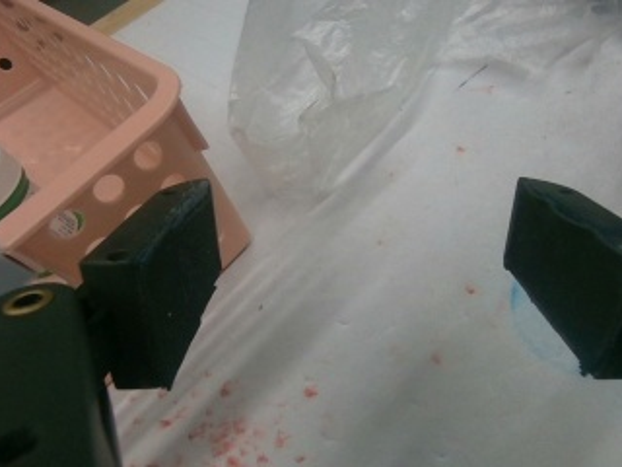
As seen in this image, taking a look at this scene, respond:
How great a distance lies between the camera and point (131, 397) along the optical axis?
0.547ft

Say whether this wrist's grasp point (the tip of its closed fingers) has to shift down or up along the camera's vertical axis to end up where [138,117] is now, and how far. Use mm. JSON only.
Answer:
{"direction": "up", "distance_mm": 28}

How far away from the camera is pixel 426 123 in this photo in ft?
0.68

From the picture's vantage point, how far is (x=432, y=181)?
7.29 inches

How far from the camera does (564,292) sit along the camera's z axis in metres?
0.09

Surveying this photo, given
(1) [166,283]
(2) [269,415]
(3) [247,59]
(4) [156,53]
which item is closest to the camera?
(1) [166,283]

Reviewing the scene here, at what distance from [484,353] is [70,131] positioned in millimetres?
283

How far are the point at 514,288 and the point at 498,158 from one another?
64 mm

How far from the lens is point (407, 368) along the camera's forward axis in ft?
0.47

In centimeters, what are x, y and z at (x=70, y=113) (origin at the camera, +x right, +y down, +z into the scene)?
(-16.3, -8.2, 30.0)

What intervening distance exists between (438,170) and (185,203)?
0.415ft

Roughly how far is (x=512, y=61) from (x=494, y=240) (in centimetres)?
11.3

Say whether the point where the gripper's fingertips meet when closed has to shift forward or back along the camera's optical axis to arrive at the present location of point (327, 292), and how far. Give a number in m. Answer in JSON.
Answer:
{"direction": "forward", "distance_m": 0.062}

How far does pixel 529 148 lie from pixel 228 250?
0.458 feet

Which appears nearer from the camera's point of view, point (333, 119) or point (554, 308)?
point (554, 308)

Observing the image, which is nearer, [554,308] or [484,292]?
[554,308]

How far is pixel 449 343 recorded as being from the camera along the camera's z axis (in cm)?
14.4

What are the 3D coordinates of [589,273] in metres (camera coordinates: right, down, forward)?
(0.054, 0.008, 0.077)

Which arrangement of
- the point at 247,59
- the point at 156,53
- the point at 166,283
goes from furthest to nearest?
1. the point at 156,53
2. the point at 247,59
3. the point at 166,283

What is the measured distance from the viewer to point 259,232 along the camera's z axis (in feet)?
0.64

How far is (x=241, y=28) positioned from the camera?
313 mm

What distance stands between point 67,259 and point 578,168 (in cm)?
19.0

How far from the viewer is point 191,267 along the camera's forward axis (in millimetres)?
95

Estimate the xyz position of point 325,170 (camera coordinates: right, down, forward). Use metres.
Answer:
(0.008, -0.031, 0.207)

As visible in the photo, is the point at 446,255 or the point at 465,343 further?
the point at 446,255

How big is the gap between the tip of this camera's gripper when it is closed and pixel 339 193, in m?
0.09

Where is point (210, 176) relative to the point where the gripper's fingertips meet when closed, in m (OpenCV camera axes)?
(-0.048, -0.016, 0.044)
